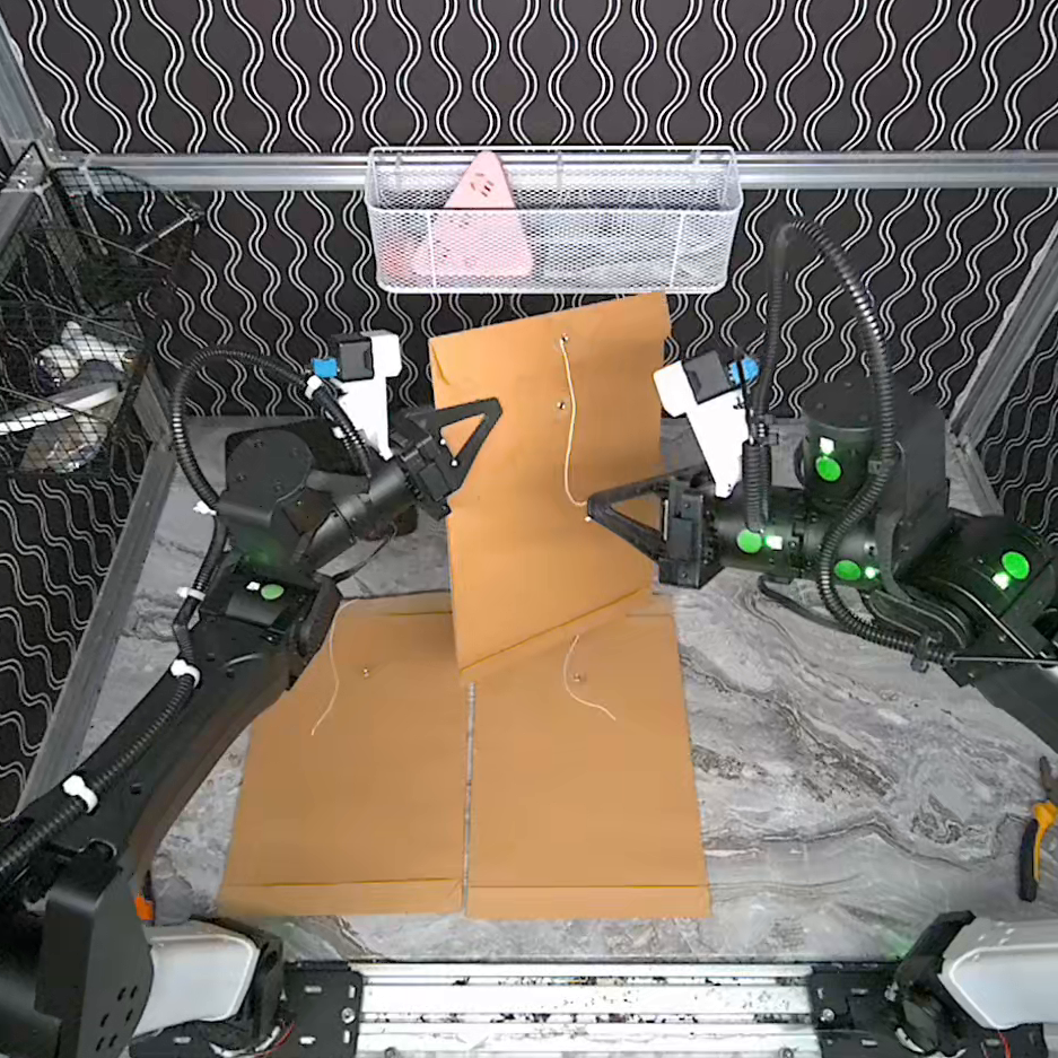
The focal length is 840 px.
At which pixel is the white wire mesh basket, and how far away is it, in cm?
(676, 220), 86.3 cm
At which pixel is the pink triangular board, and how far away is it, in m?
(479, 233), 0.880 m
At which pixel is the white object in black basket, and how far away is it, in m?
(79, 376), 0.884 m
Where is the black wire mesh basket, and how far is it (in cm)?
(37, 365), 85.2 cm
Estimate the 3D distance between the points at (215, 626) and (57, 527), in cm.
54.8
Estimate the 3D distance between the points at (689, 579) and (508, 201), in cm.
54.9
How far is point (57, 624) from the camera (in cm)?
98.9
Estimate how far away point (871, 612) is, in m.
0.457
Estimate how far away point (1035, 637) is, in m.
0.423
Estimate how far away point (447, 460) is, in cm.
66.1
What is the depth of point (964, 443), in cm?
126.0
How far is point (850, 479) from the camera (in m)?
0.443
